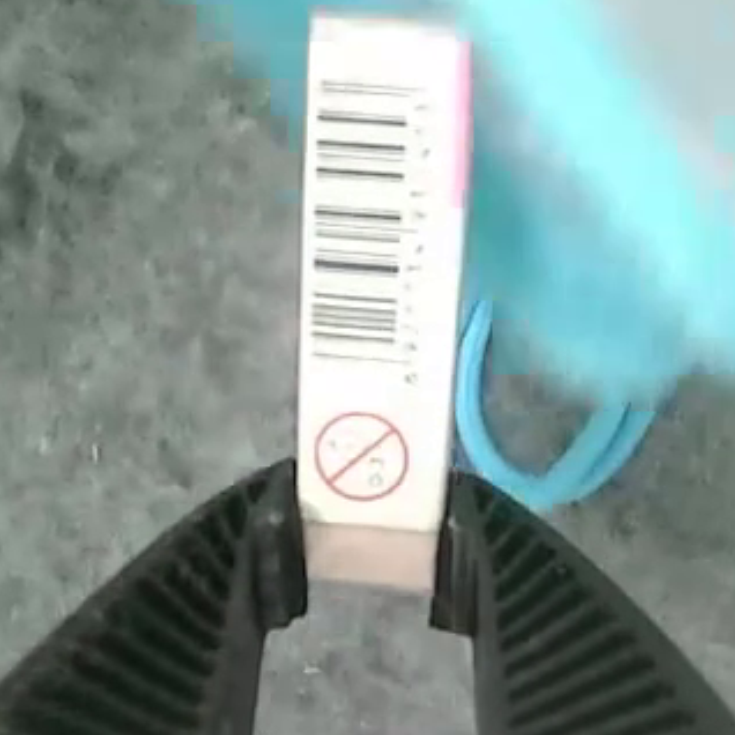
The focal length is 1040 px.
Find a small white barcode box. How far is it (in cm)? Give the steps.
Pixel: (389, 82)
Edge pixels: (368, 581), (392, 22)
Apparent size = √((392 - 368)² + (581 - 22)²) = 560 px
Actual size ≈ 6.2 cm
Depth = focal length · actual size / apparent size = 1040 · 6.2 / 560 = 11.5 cm
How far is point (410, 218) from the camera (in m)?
0.109
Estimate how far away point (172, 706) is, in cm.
8.8
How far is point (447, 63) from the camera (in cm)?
10.5
